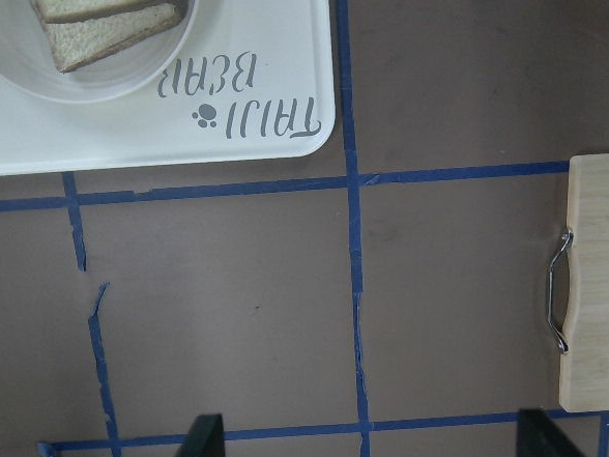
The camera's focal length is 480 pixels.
Prompt: How big is the sideways gap from the hand to the plate at (x=26, y=66), and which way? (in centimetres)
Response: Left: 26.6 centimeters.

Prompt: Quick check: fingertips to the plate at (x=26, y=66), along the approach axis, how far? (in centimetres)
Response: 25.7 centimeters.

Prompt: What's the end-effector-frame vertical offset between the gripper's line and the plate at (x=26, y=66)? (in centimetres)
Response: Up: 18.1 centimeters.

